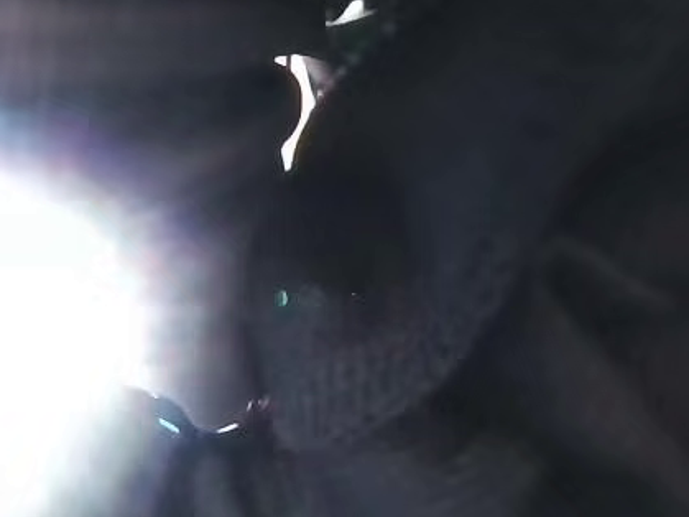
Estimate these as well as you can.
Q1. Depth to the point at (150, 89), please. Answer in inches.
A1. 2 in

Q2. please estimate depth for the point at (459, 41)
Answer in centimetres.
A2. 6 cm

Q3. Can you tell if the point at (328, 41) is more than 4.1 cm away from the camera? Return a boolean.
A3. true

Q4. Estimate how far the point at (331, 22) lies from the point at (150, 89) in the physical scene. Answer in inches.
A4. 1 in

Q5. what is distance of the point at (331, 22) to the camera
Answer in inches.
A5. 3 in

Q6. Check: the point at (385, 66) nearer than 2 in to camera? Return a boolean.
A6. false

